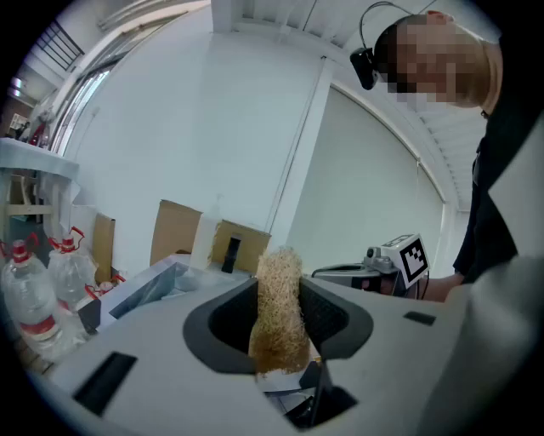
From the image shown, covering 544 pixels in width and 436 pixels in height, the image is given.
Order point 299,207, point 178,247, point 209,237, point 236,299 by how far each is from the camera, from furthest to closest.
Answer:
point 299,207 → point 178,247 → point 209,237 → point 236,299

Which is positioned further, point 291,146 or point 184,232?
point 291,146

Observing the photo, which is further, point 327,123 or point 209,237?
point 327,123

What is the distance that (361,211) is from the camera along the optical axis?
3.212ft

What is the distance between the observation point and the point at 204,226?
445 millimetres

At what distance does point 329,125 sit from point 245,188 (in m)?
0.921

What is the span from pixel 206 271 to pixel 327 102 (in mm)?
1562

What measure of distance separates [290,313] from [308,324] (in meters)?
0.019

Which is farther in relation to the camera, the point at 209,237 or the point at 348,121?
the point at 348,121

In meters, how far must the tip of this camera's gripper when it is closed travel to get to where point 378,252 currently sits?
0.196

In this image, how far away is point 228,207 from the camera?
0.632m

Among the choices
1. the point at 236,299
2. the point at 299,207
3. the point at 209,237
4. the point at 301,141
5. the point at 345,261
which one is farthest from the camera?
the point at 345,261

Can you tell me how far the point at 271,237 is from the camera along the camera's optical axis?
0.650m

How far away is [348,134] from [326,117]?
250 millimetres

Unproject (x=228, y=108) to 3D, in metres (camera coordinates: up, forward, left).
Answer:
(0.650, 0.613, 0.279)

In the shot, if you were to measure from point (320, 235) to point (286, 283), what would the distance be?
2.873 ft

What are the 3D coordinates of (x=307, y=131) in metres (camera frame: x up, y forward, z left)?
(0.511, 0.678, -0.197)

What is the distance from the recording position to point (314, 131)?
2.241ft

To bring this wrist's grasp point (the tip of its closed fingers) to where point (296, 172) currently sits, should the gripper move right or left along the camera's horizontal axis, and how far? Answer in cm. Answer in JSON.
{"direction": "right", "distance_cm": 11.0}

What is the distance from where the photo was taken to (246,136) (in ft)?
2.100

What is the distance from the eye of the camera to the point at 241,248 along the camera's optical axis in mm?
609

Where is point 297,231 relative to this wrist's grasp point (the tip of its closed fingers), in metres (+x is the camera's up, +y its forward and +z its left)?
(-0.049, 0.762, -0.148)

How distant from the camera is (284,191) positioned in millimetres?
662

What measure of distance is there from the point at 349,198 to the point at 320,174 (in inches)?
12.80

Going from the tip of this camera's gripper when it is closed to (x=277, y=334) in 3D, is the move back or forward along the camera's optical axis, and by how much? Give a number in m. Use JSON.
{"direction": "back", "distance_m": 0.019}

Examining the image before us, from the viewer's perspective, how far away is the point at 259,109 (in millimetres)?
650

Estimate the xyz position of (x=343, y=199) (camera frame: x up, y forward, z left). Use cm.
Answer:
(13.3, 94.0, -54.9)
